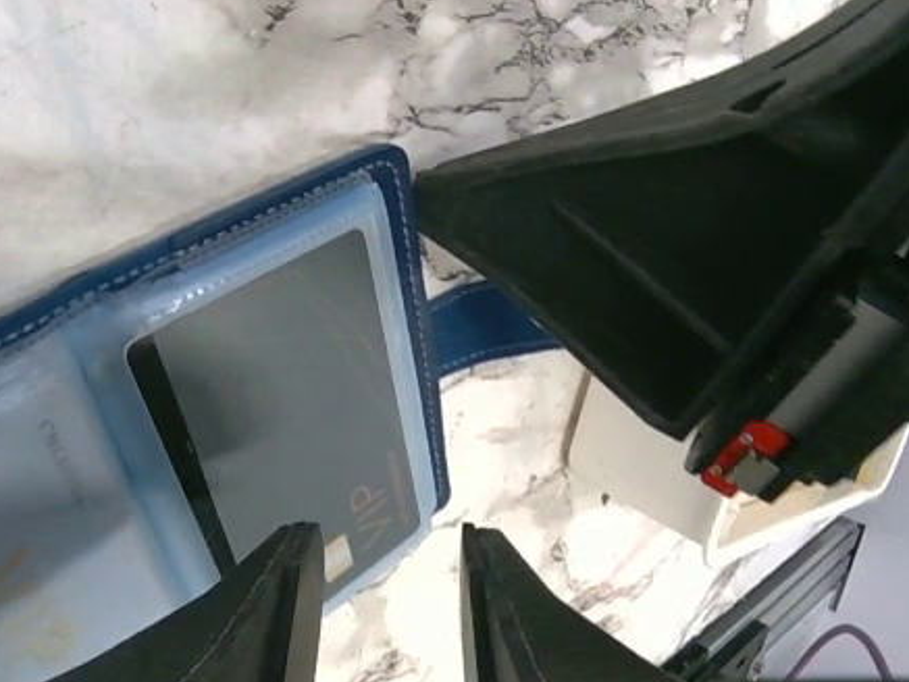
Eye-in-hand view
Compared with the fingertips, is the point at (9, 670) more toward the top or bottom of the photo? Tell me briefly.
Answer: The point at (9, 670) is closer to the bottom edge than the fingertips.
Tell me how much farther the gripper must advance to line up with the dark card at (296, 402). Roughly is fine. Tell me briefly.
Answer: About 3 cm, forward only.
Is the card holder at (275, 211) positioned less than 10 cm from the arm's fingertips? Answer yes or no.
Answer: Yes
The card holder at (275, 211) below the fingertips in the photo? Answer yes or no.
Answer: No.
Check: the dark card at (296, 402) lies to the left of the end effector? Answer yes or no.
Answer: Yes
